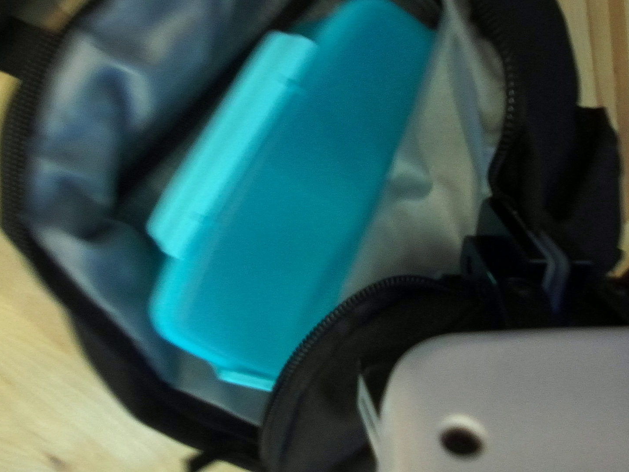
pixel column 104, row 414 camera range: 30.5 centimetres.
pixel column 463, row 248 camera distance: 13.4 centimetres.
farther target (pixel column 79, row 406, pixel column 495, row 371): Pixel column 79, row 406.
